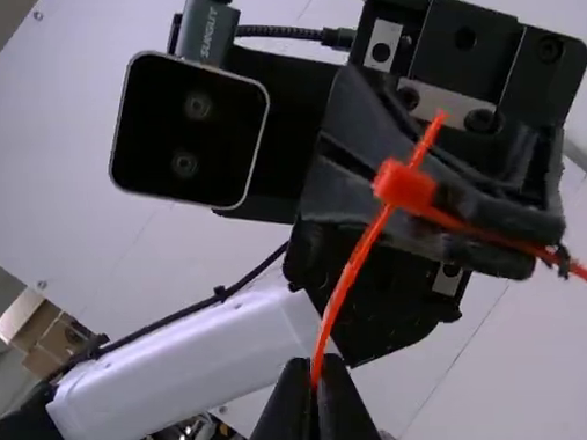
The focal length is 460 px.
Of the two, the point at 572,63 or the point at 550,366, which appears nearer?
the point at 572,63

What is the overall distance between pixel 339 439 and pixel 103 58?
34.05 inches

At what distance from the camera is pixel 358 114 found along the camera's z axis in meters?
0.11

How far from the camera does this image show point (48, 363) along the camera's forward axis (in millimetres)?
2645

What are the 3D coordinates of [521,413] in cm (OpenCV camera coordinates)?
(30.7, 26.1, 59.4)

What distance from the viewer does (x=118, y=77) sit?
798 mm

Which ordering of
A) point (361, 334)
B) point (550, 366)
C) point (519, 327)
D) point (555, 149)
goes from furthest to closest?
point (519, 327)
point (550, 366)
point (361, 334)
point (555, 149)

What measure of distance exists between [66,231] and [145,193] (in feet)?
2.50

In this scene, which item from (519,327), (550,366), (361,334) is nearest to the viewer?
(361,334)

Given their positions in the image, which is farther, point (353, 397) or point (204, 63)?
point (204, 63)

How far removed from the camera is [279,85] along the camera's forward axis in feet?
0.51

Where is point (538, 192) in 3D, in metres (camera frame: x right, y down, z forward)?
(0.045, -0.005, 0.081)

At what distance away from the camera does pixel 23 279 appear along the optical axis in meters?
0.81

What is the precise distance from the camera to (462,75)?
134mm

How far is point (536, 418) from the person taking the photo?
1.860ft

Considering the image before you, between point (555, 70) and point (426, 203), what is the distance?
8.6cm

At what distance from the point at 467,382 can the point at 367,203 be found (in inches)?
29.74

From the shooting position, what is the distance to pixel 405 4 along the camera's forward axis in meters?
0.14

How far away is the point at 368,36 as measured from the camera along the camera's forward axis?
0.14m

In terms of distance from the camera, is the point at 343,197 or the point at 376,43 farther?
the point at 376,43

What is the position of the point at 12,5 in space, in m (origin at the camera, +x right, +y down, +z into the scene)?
(-1.190, -0.911, 1.954)

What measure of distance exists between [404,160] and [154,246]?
2.539 feet

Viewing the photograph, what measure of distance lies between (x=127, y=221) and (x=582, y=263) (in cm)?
75.1
